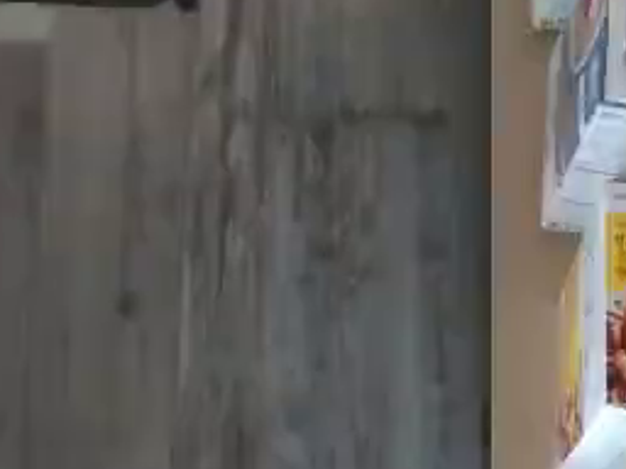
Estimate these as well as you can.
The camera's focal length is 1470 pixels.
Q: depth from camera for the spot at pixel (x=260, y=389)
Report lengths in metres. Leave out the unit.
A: 1.070
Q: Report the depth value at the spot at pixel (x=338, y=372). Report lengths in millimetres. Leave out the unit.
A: 1072
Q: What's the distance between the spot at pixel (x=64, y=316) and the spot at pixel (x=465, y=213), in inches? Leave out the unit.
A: 12.2
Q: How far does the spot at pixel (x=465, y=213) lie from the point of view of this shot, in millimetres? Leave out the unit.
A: 1113
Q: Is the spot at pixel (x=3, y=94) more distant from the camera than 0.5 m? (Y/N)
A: Y.
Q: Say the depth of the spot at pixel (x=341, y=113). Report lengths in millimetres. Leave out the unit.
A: 1148
